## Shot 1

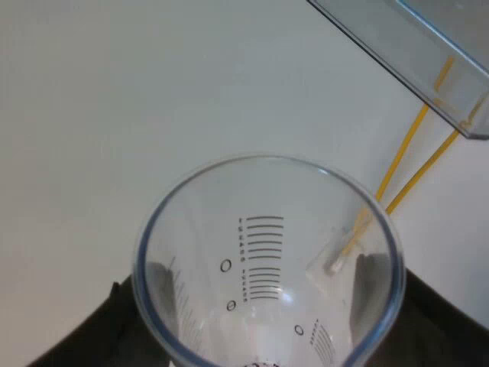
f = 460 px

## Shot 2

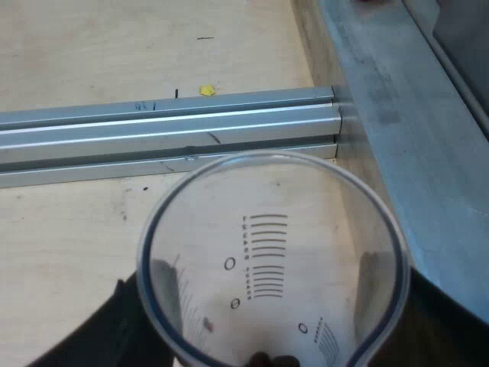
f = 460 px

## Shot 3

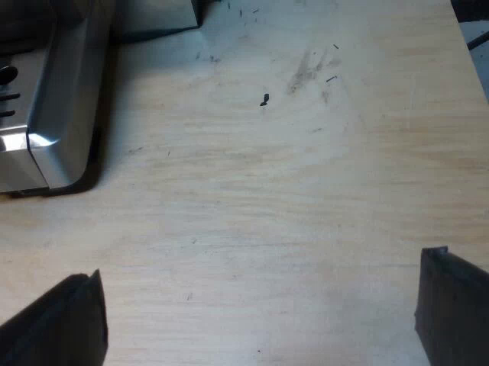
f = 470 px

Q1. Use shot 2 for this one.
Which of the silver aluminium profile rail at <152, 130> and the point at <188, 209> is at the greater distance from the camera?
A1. The silver aluminium profile rail at <152, 130>

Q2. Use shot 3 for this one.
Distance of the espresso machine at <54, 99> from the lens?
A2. 0.324m

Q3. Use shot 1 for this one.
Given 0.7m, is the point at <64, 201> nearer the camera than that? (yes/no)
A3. No

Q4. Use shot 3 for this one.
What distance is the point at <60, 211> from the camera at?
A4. 0.342m

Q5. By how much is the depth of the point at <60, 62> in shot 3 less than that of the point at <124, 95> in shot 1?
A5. 0.571m

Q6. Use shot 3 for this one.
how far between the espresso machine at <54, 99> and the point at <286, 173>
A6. 0.169m

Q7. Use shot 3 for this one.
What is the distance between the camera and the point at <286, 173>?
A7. 0.331m

